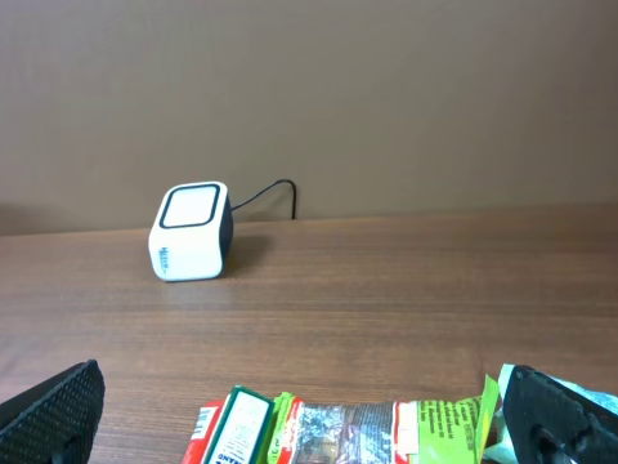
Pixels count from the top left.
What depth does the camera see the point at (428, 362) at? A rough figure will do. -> roughly 35 centimetres
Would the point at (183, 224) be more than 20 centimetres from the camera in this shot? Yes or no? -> yes
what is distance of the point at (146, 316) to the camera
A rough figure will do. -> roughly 46 centimetres
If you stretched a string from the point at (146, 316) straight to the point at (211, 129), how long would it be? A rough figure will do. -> roughly 29 centimetres
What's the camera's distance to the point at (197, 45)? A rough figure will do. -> roughly 55 centimetres
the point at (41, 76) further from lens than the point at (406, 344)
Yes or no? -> yes
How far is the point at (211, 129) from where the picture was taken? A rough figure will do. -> roughly 61 centimetres
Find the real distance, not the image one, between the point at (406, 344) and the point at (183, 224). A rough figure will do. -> roughly 30 centimetres
